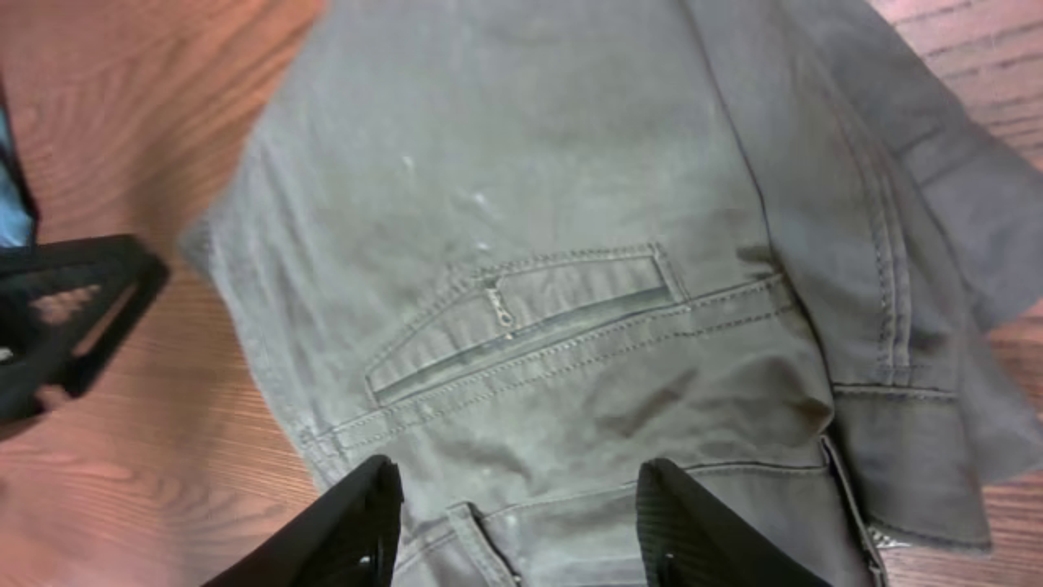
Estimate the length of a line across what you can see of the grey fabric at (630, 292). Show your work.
Real size ≈ 34.4 cm
Edge pixels: (220, 292), (990, 292)
Size in the image = 990 − 220 = 770 px
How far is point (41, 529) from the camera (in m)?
0.554
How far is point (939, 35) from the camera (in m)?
0.145
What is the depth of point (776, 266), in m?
0.172
